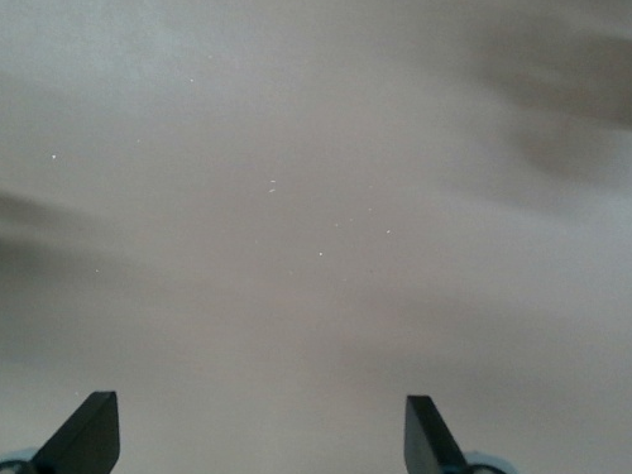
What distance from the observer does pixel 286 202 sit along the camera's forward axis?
0.586 m

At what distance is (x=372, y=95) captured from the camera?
22.20 inches

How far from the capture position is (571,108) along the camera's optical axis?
22.36 inches

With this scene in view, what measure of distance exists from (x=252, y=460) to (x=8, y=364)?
344mm

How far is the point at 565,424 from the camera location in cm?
64.1

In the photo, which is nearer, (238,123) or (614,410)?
(238,123)

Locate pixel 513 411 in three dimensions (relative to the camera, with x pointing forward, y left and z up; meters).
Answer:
(0.638, -0.254, -0.224)

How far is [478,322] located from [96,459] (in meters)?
0.550

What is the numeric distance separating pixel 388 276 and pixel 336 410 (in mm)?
190

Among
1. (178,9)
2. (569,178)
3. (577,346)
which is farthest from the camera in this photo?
(577,346)

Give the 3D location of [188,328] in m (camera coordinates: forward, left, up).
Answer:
(0.615, 0.161, -0.115)

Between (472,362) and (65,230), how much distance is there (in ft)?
1.752

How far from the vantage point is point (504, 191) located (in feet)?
1.922

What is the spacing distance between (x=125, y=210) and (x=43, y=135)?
0.429ft

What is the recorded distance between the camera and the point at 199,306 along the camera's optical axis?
61.0 centimetres

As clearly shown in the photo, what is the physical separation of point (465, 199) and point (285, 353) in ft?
0.960

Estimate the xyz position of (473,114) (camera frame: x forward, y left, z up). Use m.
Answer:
(0.569, -0.181, 0.142)

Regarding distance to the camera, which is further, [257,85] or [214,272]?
[214,272]

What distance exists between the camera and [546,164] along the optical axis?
58.0cm

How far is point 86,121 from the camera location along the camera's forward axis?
567 mm

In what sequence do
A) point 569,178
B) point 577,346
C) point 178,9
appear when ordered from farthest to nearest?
point 577,346
point 569,178
point 178,9

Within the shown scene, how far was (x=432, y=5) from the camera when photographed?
54.6 centimetres
